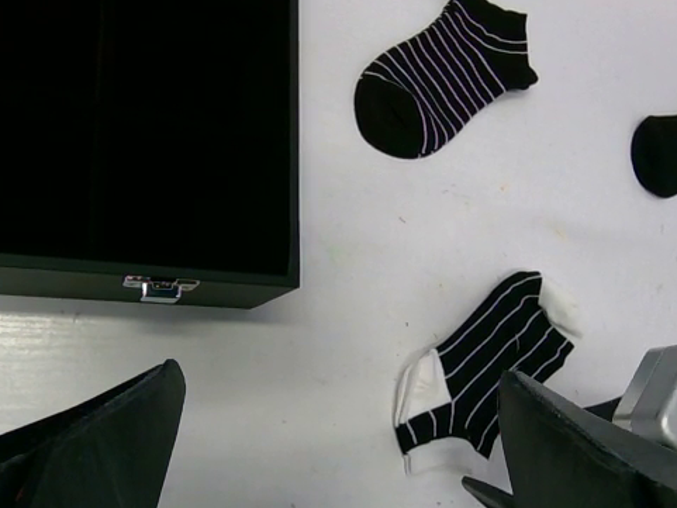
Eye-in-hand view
answer left or right: which way must the latch at 158,290 move to be horizontally centred in the image? right
Is the latch at 158,290 closer to the camera than the black striped sock at 508,335? Answer closer if so, farther if not. closer
As seen in the frame, on which horizontal side of the black striped sock at 508,335 are the fingertips? left
